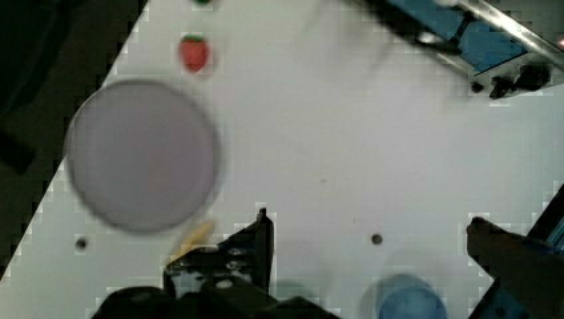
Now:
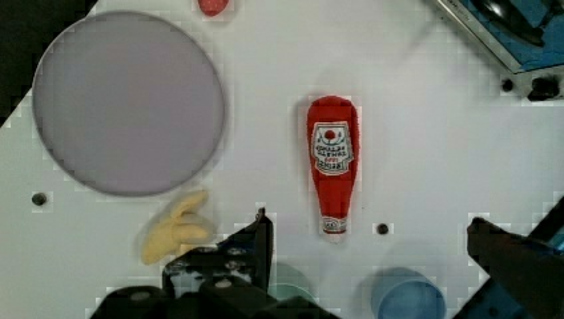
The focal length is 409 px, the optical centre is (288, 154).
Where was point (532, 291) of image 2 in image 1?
on the gripper
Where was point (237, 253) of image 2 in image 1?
on the gripper
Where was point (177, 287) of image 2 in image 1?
on the gripper
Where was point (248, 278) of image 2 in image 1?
on the gripper
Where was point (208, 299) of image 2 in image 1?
on the gripper
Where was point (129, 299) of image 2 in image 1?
on the gripper
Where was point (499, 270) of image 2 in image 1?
on the gripper
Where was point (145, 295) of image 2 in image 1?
on the gripper
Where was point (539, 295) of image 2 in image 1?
on the gripper
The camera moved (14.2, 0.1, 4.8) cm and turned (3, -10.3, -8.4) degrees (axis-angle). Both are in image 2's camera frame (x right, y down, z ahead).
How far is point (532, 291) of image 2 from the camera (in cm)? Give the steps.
Same point in image 1: it moves with the camera, so can't triangulate
Depth by eye ≈ 12.7 cm
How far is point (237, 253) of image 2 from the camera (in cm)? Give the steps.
Same point in image 1: it moves with the camera, so can't triangulate
Depth by eye ≈ 12.1 cm
